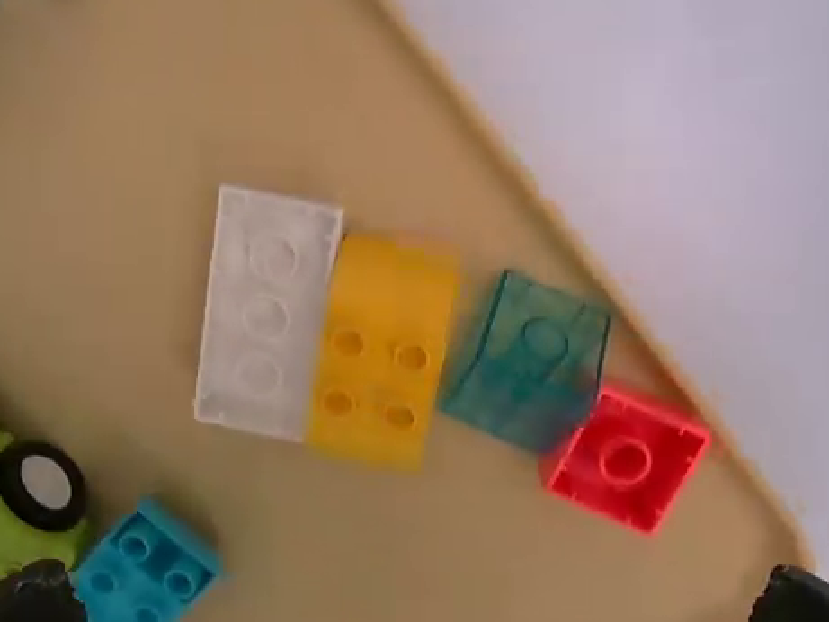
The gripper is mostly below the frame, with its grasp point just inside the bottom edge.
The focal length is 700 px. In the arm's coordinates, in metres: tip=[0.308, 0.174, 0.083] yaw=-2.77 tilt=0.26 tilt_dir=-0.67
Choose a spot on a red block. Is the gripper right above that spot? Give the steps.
Red block: at (624, 466)
Spot straight below the gripper: (463, 393)
Gap right in the image ≈ 0.043 m
Gap up in the image ≈ -0.017 m
Image right, in the arm's axes = (cos(yaw), sin(yaw)) = (cos(-2.77), sin(-2.77)) = (-0.932, -0.363)
Image up, in the arm's axes = (-sin(yaw), cos(yaw)) = (0.363, -0.932)
Move = gap right · image right + gap up · image up = 0.043 · (-0.932, -0.363) + (-0.017) · (0.363, -0.932) = (-0.046, 0.000) m
New position = tip + move = (0.308, 0.174) + (-0.046, 0.000) = (0.262, 0.174) m
Distance to move = √((-0.046)² + 0.000²) = 0.046 m
Lined up (within 0.02 m)? 0.046 ≥ 0.02, so no
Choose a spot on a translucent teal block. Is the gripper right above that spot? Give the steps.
Translucent teal block: at (522, 382)
Spot straight below the gripper: (463, 393)
Gap right in the image ≈ 0.016 m
Gap up in the image ≈ 0.003 m
Image right, in the arm's axes = (cos(yaw), sin(yaw)) = (cos(-2.77), sin(-2.77)) = (-0.932, -0.363)
Image up, in the arm's axes = (-sin(yaw), cos(yaw)) = (0.363, -0.932)
Move = gap right · image right + gap up · image up = 0.016 · (-0.932, -0.363) + 0.003 · (0.363, -0.932) = (-0.014, -0.009) m
New position = tip + move = (0.308, 0.174) + (-0.014, -0.009) = (0.294, 0.165) m
Distance to move = √((-0.014)² + (-0.009)²) = 0.017 m
Lined up (within 0.02 m)? 0.017 < 0.02, so yes
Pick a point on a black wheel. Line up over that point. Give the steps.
Black wheel: at (42, 486)
Spot straight below the gripper: (463, 393)
Gap right in the image ≈ -0.119 m
Gap up in the image ≈ -0.029 m
Image right, in the arm's axes = (cos(yaw), sin(yaw)) = (cos(-2.77), sin(-2.77)) = (-0.932, -0.363)
Image up, in the arm's axes = (-sin(yaw), cos(yaw)) = (0.363, -0.932)
Move = gap right · image right + gap up · image up = -0.119 · (-0.932, -0.363) + (-0.029) · (0.363, -0.932) = (0.100, 0.070) m
New position = tip + move = (0.308, 0.174) + (0.100, 0.070) = (0.408, 0.244) m
Distance to move = √(0.100² + 0.070²) = 0.122 m
Lined up before moving (within 0.02 m)? 0.122 ≥ 0.02, so no
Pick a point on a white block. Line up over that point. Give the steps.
White block: at (277, 243)
Spot straight below the gripper: (463, 393)
Gap right in the image ≈ -0.048 m
Gap up in the image ≈ 0.040 m
Image right, in the arm's axes = (cos(yaw), sin(yaw)) = (cos(-2.77), sin(-2.77)) = (-0.932, -0.363)
Image up, in the arm's axes = (-sin(yaw), cos(yaw)) = (0.363, -0.932)
Move = gap right · image right + gap up · image up = -0.048 · (-0.932, -0.363) + 0.040 · (0.363, -0.932) = (0.059, -0.020) m
New position = tip + move = (0.308, 0.174) + (0.059, -0.020) = (0.367, 0.154) m
Distance to move = √(0.059² + (-0.020)²) = 0.062 m
Lined up before moving (within 0.02 m)? 0.062 ≥ 0.02, so no
